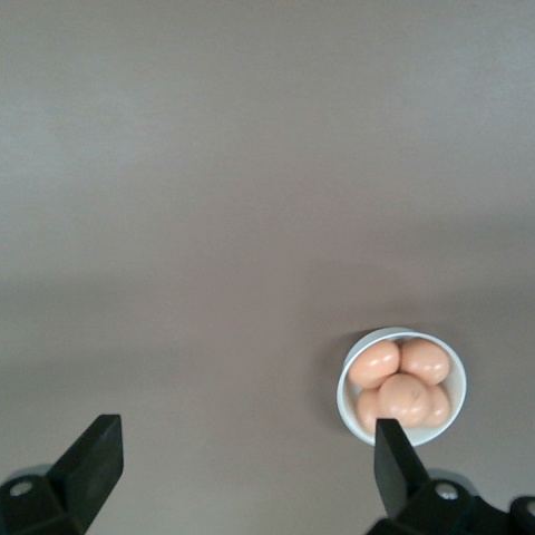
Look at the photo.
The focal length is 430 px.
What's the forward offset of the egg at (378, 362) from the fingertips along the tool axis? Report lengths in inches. 8.9 in
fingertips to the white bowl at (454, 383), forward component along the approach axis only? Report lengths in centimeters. 23.6 cm
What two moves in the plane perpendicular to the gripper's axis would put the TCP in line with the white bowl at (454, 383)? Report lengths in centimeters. 17.9 cm right, 7.8 cm down
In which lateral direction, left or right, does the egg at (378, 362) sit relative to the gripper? Right
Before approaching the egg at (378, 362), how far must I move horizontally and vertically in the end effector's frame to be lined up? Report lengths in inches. 4.0 in right, 2.1 in down
